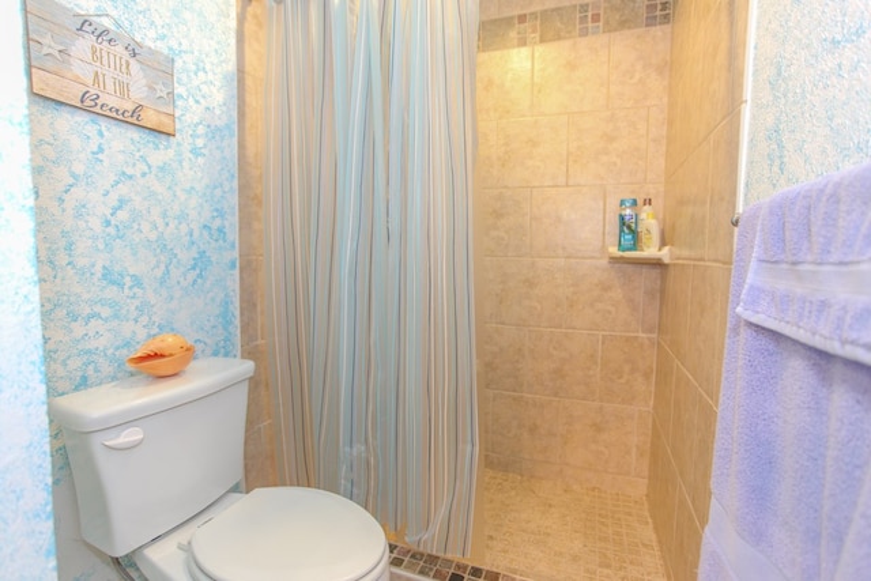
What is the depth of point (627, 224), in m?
1.66
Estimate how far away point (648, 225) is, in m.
1.61
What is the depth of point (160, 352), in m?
1.05
